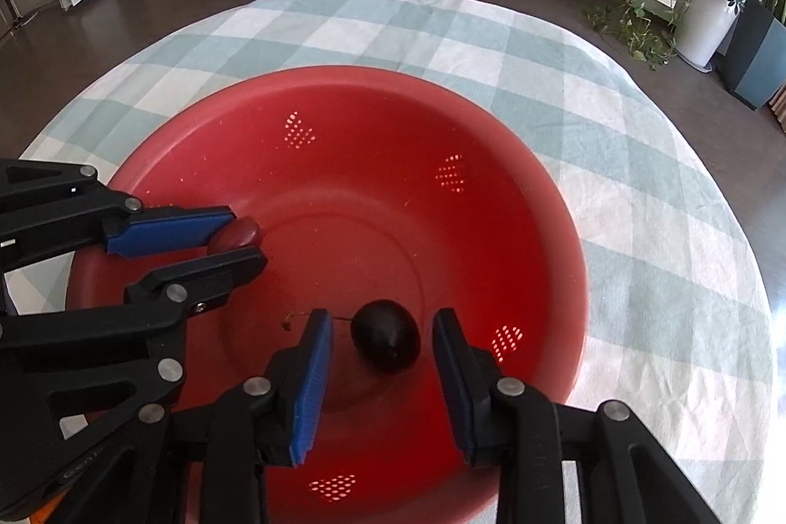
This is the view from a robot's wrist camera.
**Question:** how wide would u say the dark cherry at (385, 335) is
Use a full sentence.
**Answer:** To grasp the dark cherry at (385, 335), the gripper must open about 23 mm.

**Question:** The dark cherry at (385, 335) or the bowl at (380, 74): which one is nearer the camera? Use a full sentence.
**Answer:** Between the dark cherry at (385, 335) and the bowl at (380, 74), the one more in the foreground is the dark cherry.

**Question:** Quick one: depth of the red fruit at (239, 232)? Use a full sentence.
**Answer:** The red fruit at (239, 232) is at a depth of 143 mm.

